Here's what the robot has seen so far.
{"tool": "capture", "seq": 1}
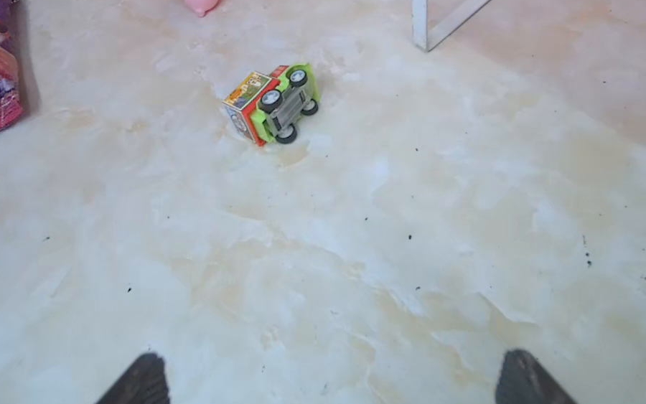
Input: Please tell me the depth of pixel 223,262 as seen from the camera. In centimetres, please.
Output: Depth: 26.4 centimetres.
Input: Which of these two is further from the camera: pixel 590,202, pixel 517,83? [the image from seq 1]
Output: Pixel 517,83, it's more distant.
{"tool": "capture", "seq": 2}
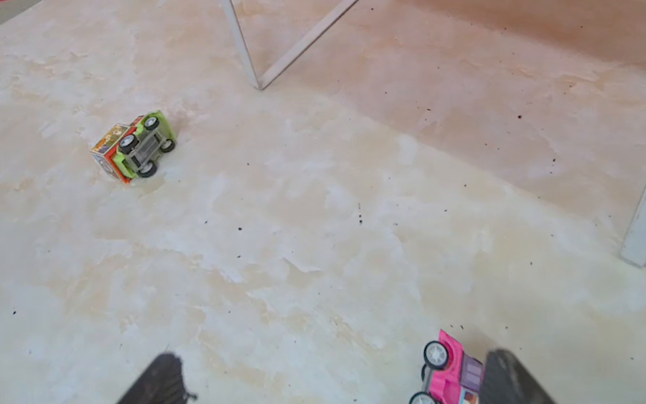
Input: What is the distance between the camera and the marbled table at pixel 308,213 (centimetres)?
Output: That's 32.4 centimetres.
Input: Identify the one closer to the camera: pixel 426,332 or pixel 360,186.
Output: Pixel 426,332.
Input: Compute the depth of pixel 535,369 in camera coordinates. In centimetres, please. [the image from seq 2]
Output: Its depth is about 25.0 centimetres.
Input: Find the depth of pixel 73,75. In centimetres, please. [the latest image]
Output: Pixel 73,75 sits about 46.6 centimetres away.
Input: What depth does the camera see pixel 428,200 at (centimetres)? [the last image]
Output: It's roughly 31.2 centimetres from the lens.
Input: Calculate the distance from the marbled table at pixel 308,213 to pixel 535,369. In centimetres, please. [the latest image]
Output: About 15.1 centimetres.
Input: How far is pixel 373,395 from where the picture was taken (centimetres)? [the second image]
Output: It's about 25.9 centimetres away.
